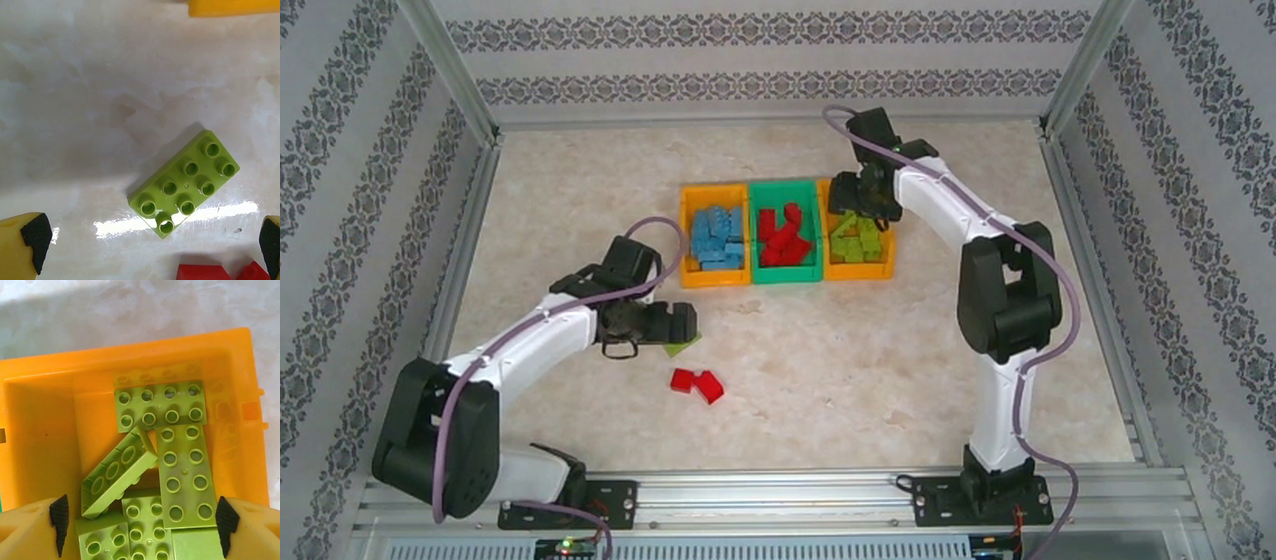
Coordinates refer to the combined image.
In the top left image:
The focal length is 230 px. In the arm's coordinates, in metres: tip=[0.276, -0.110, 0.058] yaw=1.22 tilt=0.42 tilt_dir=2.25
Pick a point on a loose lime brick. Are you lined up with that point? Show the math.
Loose lime brick: at (184, 182)
Going straight down, the gripper lands at: (140, 197)
Offset right in the image ≈ 0.025 m
Offset up in the image ≈ 0.008 m
Image right, in the arm's axes = (cos(yaw), sin(yaw)) = (cos(1.22), sin(1.22)) = (0.344, 0.939)
Image up, in the arm's axes = (-sin(yaw), cos(yaw)) = (-0.939, 0.344)
Move = offset right · image right + offset up · image up = 0.025 · (0.344, 0.939) + 0.008 · (-0.939, 0.344) = (0.001, 0.026) m
Goal = tip + move = (0.276, -0.110) + (0.001, 0.026) = (0.277, -0.084) m
Length of the move = √(0.001² + 0.026²) = 0.026 m
Lined up (within 0.02 m)? 0.026 ≥ 0.02, so no
